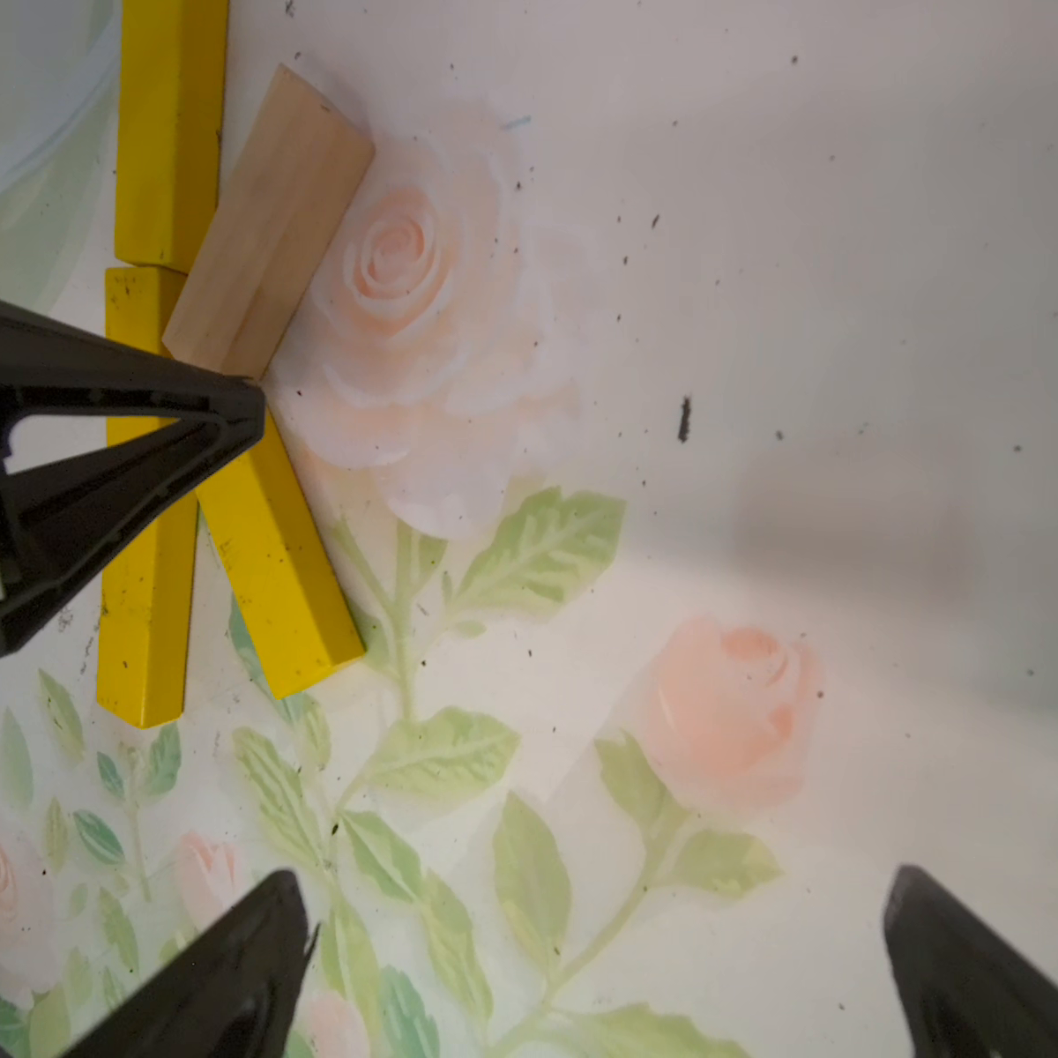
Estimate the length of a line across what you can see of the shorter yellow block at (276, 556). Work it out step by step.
Physical size ≈ 3.5 cm
Endpoints: (228, 575), (320, 539)
Apparent size = √((320 − 228)² + (575 − 539)²) = 99 px
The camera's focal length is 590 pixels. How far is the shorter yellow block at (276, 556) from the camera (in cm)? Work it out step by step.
Distance = focal length × physical size ÷ apparent size = 590 × 3.5 ÷ 99 = 20.9 cm
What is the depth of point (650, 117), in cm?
14.6
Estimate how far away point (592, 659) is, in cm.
16.5
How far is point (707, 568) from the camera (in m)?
0.150
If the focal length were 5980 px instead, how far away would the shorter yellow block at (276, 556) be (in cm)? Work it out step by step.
Distance = focal length × physical size ÷ apparent size = 5980 × 3.5 ÷ 99 = 211.4 cm
